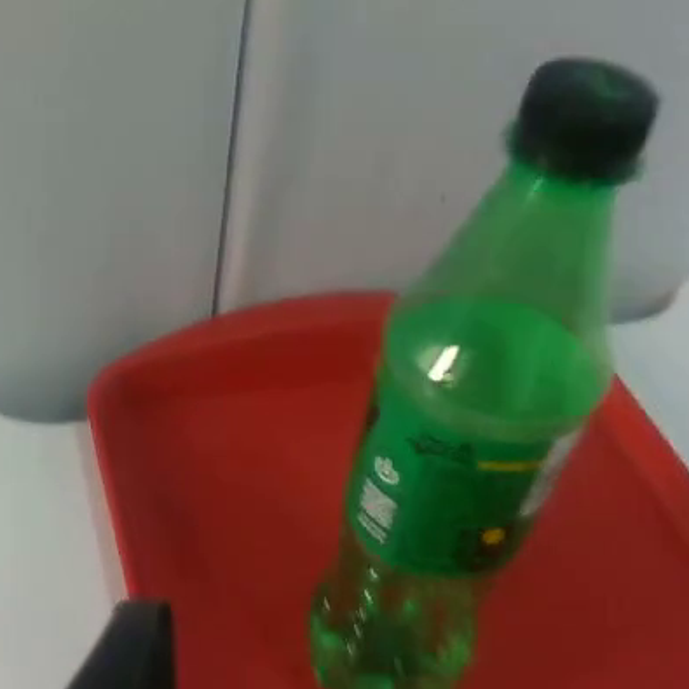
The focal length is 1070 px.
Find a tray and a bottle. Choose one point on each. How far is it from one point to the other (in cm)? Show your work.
Tray: at (614, 665), depth ≈ 41.2 cm
Bottle: at (496, 372), depth ≈ 27.2 cm
Offset across the image ≈ 13.9 cm
Depth offset = 41.2 - 27.2 = 14.0 cm
Total distance = sqrt(offset across the image^2 + depth offset^2) = sqrt(13.9^2 + 14.0^2) = 19.7 cm
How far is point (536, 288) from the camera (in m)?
0.26
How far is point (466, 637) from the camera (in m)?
0.37
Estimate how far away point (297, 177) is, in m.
0.46
